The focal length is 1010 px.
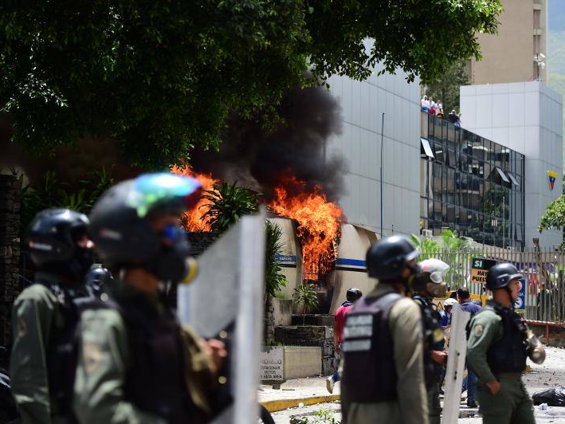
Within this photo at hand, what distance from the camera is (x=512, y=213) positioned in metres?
66.2

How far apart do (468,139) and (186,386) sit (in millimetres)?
54785

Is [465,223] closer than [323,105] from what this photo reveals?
No

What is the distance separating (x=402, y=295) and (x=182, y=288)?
6.79ft

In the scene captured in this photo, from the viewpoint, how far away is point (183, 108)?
14.2 m

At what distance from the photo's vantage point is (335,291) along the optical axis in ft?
85.2

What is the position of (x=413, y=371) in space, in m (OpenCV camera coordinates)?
(0.62, 0.75, 4.72)

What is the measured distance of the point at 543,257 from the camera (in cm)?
2652

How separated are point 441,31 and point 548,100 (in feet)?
198

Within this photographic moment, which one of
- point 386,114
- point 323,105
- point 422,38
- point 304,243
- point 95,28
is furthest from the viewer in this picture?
point 386,114

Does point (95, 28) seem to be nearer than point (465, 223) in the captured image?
Yes

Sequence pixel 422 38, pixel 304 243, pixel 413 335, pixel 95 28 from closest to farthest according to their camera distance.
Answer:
pixel 413 335
pixel 95 28
pixel 422 38
pixel 304 243

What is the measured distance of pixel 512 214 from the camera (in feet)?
218

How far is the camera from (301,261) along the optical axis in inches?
963

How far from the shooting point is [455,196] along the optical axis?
2152 inches

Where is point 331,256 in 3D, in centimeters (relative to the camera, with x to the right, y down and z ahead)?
(127, 113, 2581)

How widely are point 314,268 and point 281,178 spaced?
3427 millimetres

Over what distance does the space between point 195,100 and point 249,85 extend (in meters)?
0.83

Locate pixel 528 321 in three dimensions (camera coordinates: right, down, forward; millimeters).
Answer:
(6609, 2941, 26958)

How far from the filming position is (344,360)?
16.4 ft

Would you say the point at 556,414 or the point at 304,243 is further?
the point at 304,243

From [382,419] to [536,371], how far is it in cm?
1757

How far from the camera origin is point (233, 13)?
480 inches
